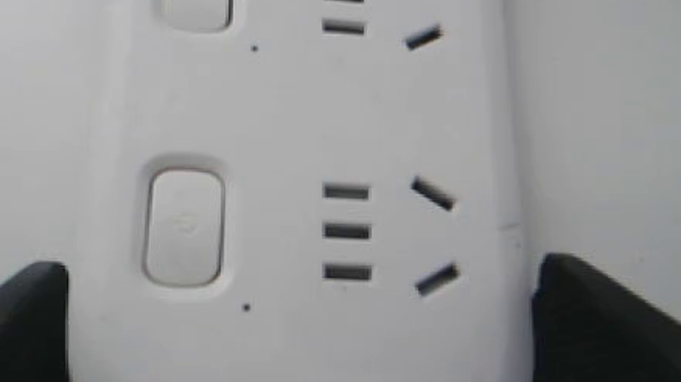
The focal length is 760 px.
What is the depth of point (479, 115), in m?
0.13
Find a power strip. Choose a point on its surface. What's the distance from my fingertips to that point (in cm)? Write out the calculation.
Where the fingertips would meet: at (304, 344), depth ≈ 12.0 cm
Power strip: at (302, 288), depth ≈ 11.5 cm
Forward = object depth - fingertip depth = 11.5 - 12.0 = -0.5 cm
Right of the fingertips ≈ 0.0 cm
Down from the fingertips ≈ -1.0 cm
Distance = √(forward² + right² + down²) = √((-0.5)² + 0.0² + (-1.0)²) = 1.1 cm
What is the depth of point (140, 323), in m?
0.11
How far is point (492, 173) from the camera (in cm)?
12.7
